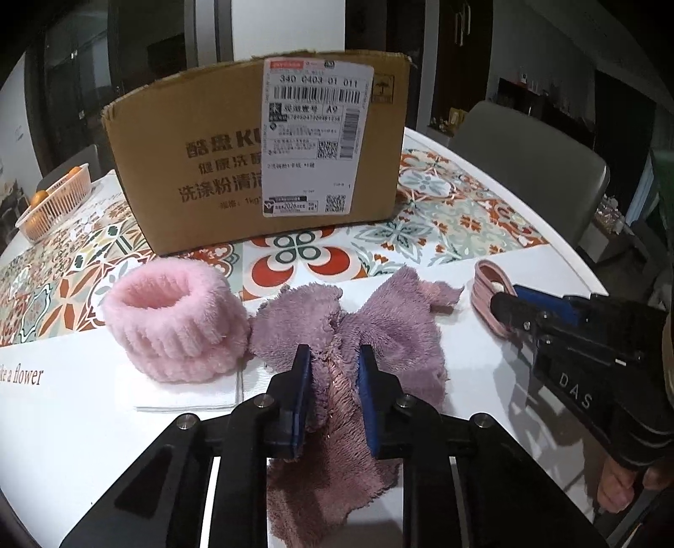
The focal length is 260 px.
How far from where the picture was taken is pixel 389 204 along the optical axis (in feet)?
0.720

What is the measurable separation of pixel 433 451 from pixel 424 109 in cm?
282.9

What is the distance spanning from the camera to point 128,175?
5.37 inches

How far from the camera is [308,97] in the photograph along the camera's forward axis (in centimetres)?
13.7

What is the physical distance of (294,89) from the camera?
0.131 meters

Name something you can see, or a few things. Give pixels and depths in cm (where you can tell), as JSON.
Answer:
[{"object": "plush pink band", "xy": [173, 325]}, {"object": "fluffy mauve cloth", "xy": [371, 337], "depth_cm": 12.8}]

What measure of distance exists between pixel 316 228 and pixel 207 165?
0.110 m

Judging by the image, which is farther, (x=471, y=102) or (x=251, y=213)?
(x=471, y=102)

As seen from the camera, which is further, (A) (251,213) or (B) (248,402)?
(A) (251,213)

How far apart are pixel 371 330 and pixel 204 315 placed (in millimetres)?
82

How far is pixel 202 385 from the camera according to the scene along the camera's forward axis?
12.7cm

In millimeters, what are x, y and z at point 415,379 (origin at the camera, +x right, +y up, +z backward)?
(39, -44, -115)

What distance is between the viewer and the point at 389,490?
0.302ft

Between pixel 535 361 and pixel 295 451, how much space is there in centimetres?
10.1

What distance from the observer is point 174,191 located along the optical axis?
0.161m

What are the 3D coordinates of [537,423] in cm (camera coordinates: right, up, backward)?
(12.5, -8.4, -10.5)

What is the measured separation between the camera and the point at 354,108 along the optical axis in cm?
14.9

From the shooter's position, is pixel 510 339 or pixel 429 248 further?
pixel 429 248
